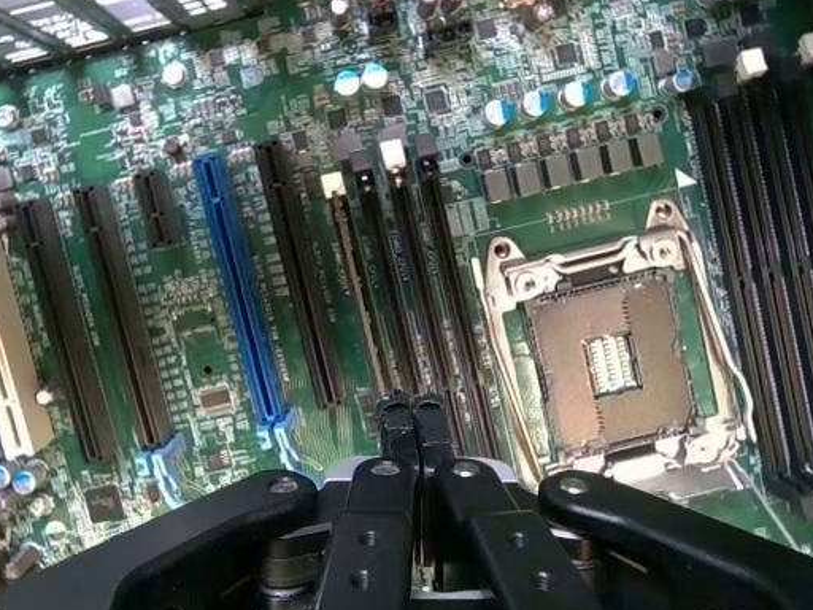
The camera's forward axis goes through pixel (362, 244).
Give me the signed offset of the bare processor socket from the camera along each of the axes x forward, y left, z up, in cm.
(21.4, -8.4, -4.2)
